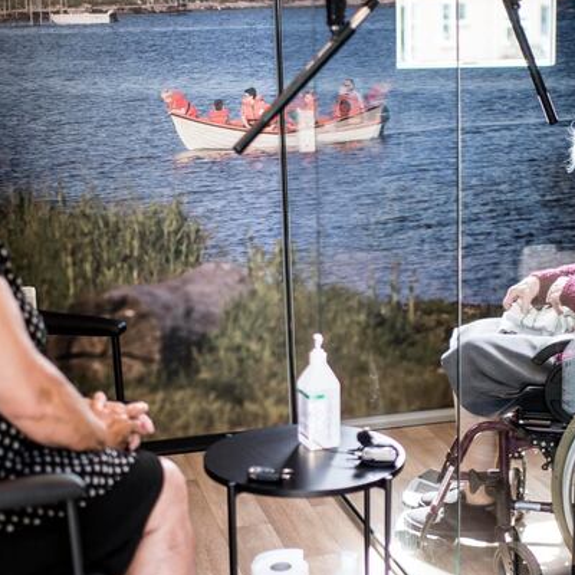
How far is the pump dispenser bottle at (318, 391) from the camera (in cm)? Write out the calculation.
Edges: (318, 333), (318, 450)
True size ≈ 24.4 cm
Apparent size = 450 − 333 = 117 px
Focal length ≈ 1060 px
Distance from the camera = focal length × true size / apparent size = 1060 × 24.4 / 117 = 221.1 cm
